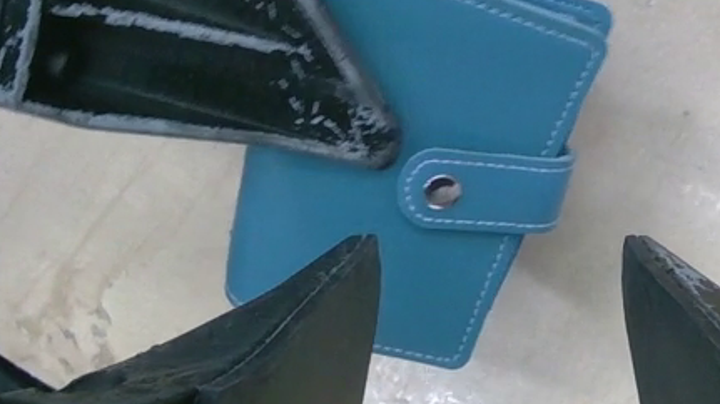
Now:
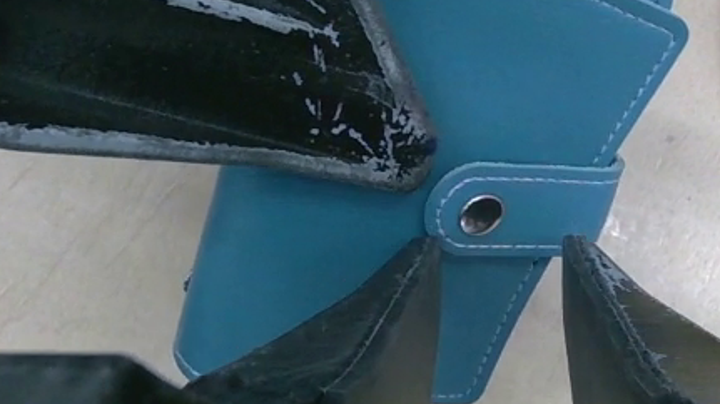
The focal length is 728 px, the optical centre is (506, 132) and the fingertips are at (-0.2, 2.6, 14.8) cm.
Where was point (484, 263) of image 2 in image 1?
[452, 236]
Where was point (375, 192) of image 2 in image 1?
[356, 168]
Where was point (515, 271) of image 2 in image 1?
[484, 245]
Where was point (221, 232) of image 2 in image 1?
[252, 192]
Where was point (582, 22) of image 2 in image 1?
[513, 39]
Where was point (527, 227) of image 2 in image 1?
[485, 205]
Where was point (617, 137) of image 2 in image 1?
[560, 133]
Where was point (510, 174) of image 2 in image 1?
[464, 159]
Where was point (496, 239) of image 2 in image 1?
[459, 215]
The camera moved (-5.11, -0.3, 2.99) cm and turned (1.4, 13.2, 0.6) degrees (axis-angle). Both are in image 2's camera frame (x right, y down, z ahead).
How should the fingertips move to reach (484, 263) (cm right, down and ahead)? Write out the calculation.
Match in image 1: (452, 236)
Lens distortion: small
Corrected for the turn = (452, 236) rotated by (-1.4, -13.2, -0.6) degrees = (278, 261)
Parallax in x = 278 - 484 = -206 px
Pixels from centre = 278 - 506 = -228 px
Depth = (focal length · move right - pixels from centre · move ahead) / parallax = (728 · (-5.11) - (-228) · 2.99) / (-206) = (-3720.08 - (-681.72)) / (-206) = -3038.36 / (-206) = 14.7 cm
Right of the camera = (x - centre x) · depth / focal length = (484 - 506) · 14.7 / 728 = -0.4 cm
Down from the camera = (y - centre y) · depth / focal length = (263 - 132) · 14.7 / 728 = 2.6 cm
Offset = (right, down, depth) - fingertips = (-0.4, 2.6, 14.7) - (-0.2, 2.6, 14.8) = (-0.2, 0.0, -0.1) cm
Is that point where the fingertips would close? yes
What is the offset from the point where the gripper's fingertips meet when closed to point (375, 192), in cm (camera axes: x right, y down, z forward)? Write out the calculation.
Match in image 1: (356, 168)
Lens distortion: small
Corrected for the turn = (356, 168) rotated by (-1.4, -13.2, -0.6) degrees = (169, 192)
Parallax in x = 169 - 375 = -206 px
Pixels from centre = 169 - 506 = -337 px
Depth = (focal length · move right - pixels from centre · move ahead) / parallax = (728 · (-5.11) - (-337) · 2.99) / (-206) = (-3720.08 - (-1007.63)) / (-206) = -2712.45 / (-206) = 13.2 cm
Right of the camera = (x - centre x) · depth / focal length = (375 - 506) · 13.2 / 728 = -2.4 cm
Down from the camera = (y - centre y) · depth / focal length = (192 - 132) · 13.2 / 728 = 1.1 cm
Offset = (right, down, depth) - fingertips = (-2.4, 1.1, 13.2) - (-0.2, 2.6, 14.8) = (-2.2, -1.5, -1.6) cm
Is that point where the fingertips would close? no
